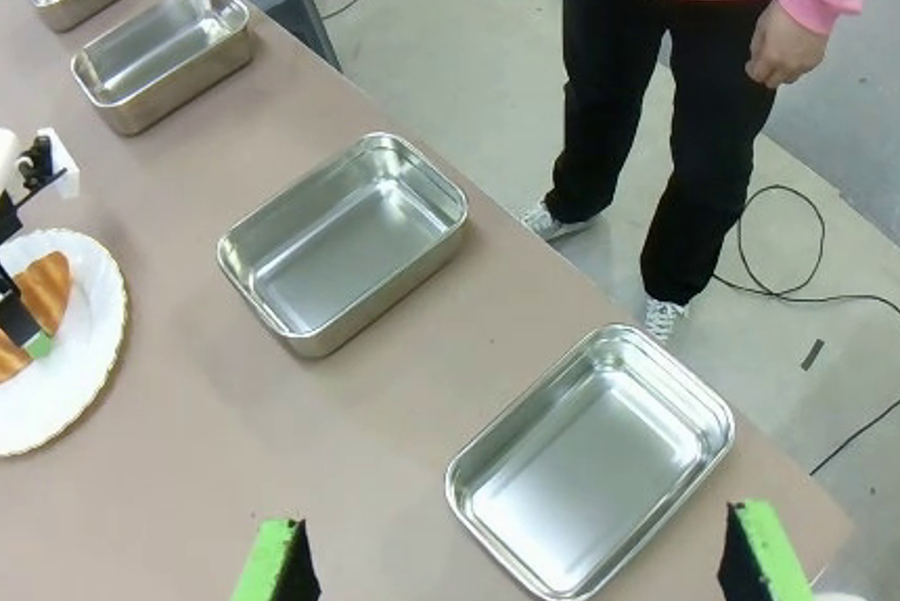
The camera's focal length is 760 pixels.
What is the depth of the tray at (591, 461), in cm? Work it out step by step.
Physical size ≈ 13.2 cm
Edge pixels: (524, 394), (657, 527)
Apparent size = √((657 - 524)² + (527 - 394)²) = 188 px
Depth = focal length × physical size / apparent size = 760 × 13.2 / 188 = 53.4 cm
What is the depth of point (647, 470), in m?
0.543
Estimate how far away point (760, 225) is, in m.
1.749
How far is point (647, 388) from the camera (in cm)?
55.6
